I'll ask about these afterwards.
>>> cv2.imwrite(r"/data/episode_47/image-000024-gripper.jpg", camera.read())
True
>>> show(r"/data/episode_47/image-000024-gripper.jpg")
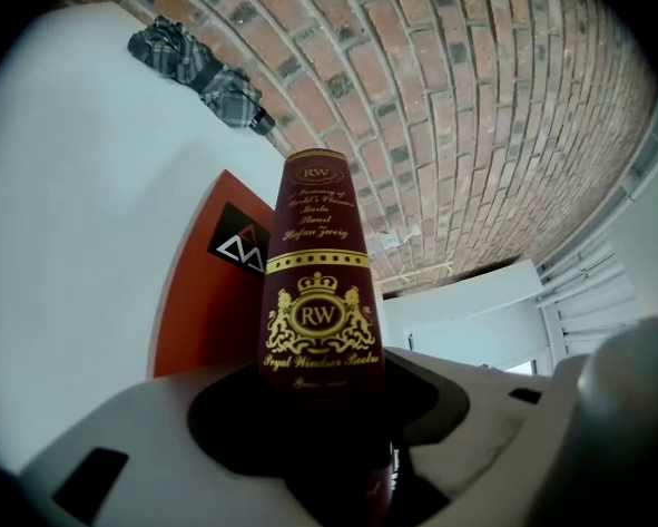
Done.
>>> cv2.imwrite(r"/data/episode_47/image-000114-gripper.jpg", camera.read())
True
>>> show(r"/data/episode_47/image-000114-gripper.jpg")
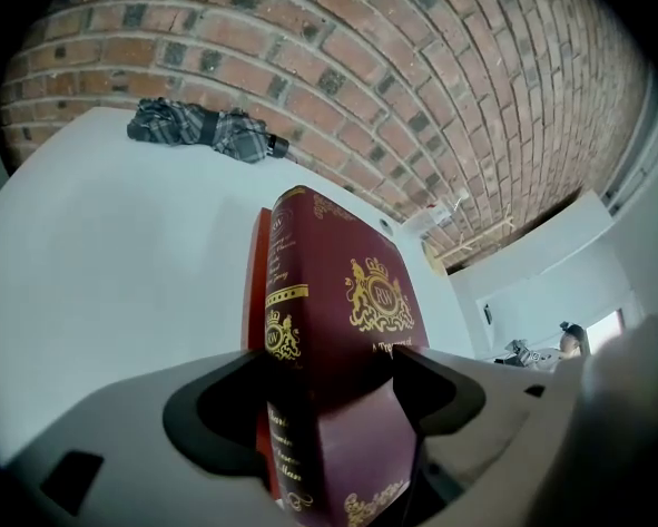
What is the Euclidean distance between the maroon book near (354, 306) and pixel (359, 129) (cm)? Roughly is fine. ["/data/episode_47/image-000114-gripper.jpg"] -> Estimated: 35 cm.
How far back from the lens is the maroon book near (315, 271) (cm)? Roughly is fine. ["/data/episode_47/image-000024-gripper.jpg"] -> I'd say 10 cm.
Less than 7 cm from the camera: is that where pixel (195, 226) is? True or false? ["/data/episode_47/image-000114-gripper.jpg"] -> false
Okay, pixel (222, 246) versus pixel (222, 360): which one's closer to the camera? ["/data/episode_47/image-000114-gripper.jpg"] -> Pixel (222, 360), by the look of it.
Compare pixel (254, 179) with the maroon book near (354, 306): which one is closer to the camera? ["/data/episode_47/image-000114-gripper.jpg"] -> I'd say the maroon book near (354, 306).
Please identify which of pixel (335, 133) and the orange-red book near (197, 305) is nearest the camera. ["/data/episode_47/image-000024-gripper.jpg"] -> The closer one is the orange-red book near (197, 305).
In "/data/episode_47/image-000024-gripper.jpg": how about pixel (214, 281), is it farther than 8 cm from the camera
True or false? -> true
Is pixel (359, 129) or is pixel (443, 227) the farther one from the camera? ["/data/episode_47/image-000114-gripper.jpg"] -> The more distant is pixel (443, 227).
